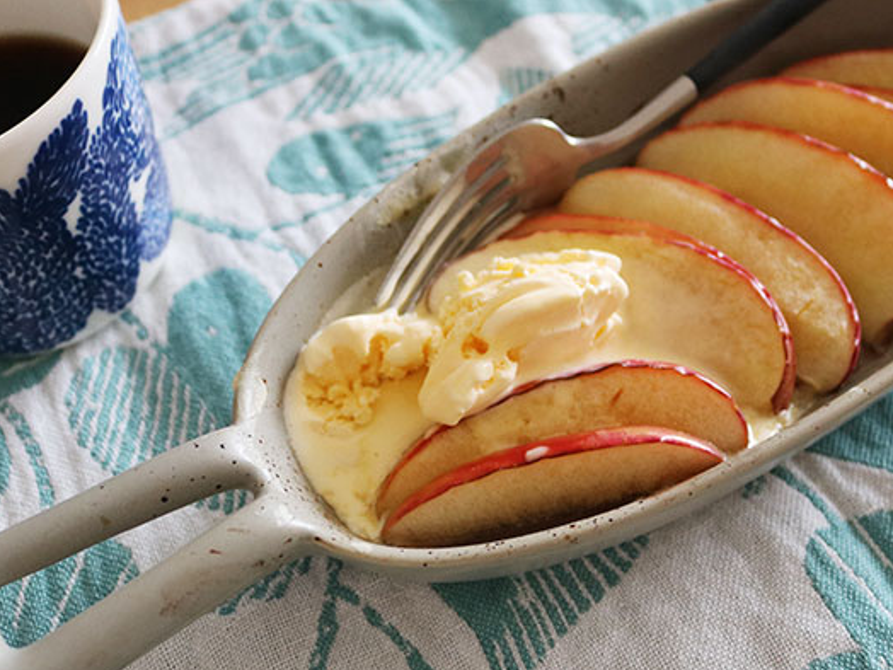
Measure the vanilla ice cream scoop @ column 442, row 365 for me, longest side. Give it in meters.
Best guess, 0.077 meters.
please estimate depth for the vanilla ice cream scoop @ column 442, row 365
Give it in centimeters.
The camera is 31.0 centimeters from the vanilla ice cream scoop @ column 442, row 365.
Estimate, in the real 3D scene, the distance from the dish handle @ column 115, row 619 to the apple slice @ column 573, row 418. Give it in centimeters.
Somewhere around 9.6 centimeters.
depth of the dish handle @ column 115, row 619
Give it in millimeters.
272 millimeters from the camera.
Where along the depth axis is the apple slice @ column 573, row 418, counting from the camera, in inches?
12.1 inches.
